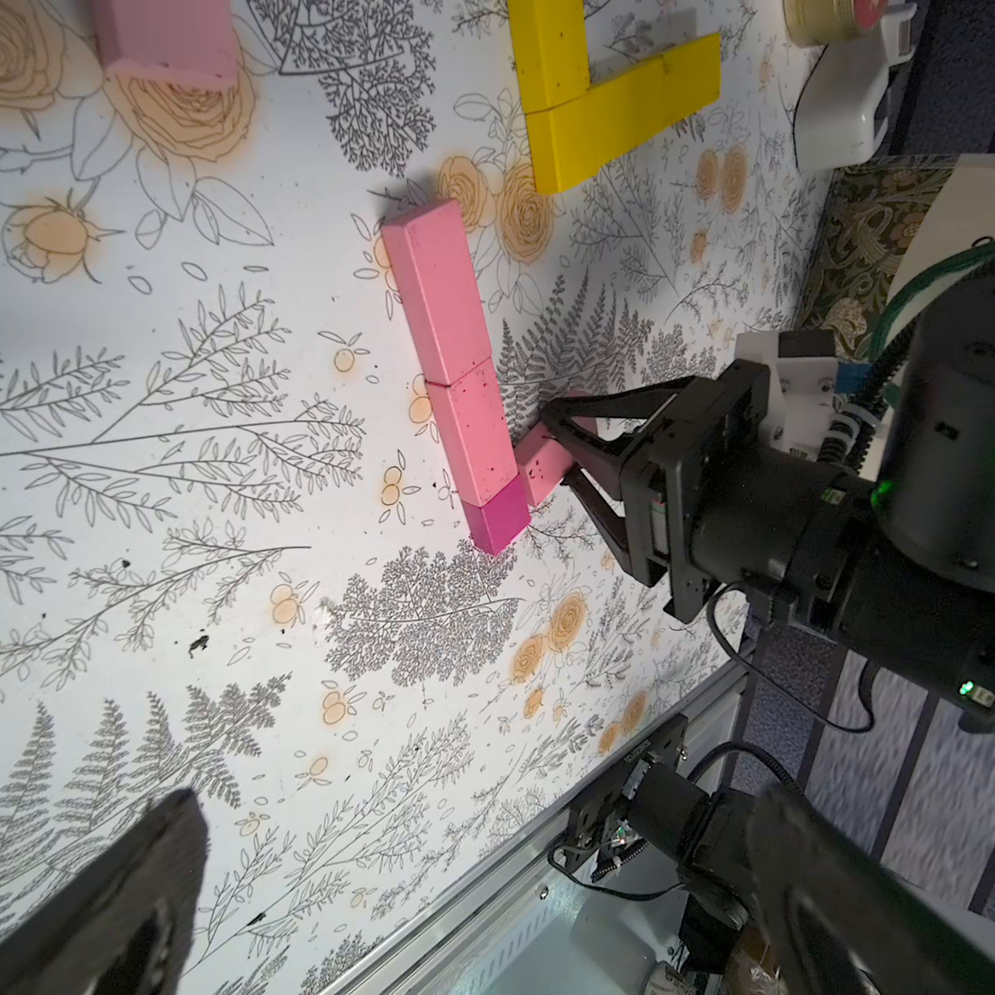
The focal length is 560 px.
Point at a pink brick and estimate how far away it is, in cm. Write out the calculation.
Position in the image: (471, 419)
Edge pixels: (460, 378), (493, 497)
Size in pixels = √((493 - 460)² + (497 - 378)²) = 123 px
True size ≈ 5.7 cm
Distance = focal length × true size / size in pixels = 560 × 5.7 / 123 = 26.0 cm
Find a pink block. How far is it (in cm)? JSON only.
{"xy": [426, 240], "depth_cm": 20.3}
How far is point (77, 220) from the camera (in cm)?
14.5
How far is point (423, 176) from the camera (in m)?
0.21
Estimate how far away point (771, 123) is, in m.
0.40
